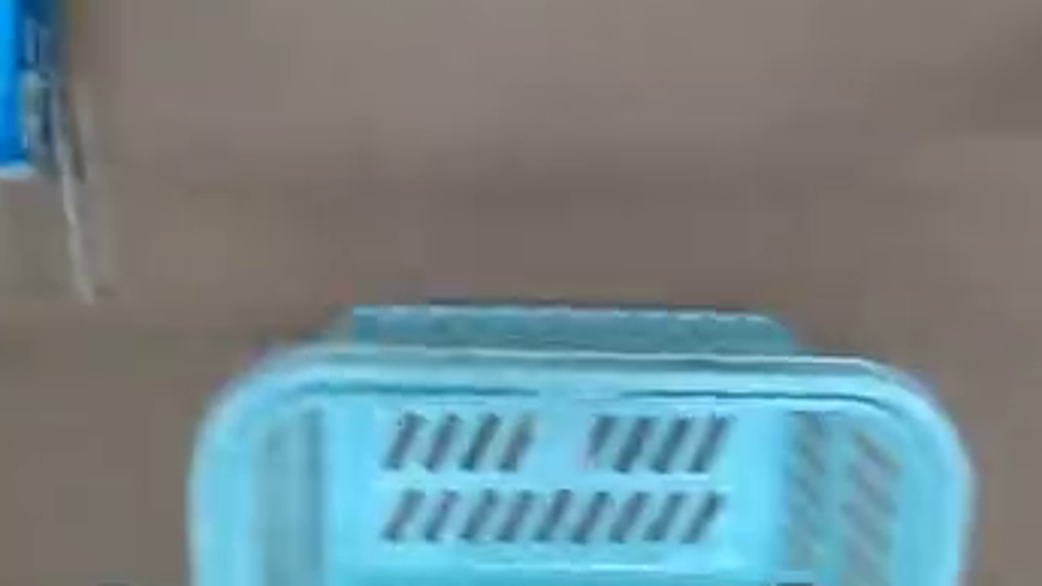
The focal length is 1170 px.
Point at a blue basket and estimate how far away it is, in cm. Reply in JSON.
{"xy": [466, 518], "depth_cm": 67.8}
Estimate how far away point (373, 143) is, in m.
0.62
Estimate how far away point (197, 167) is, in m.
0.62
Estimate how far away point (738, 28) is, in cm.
60.6
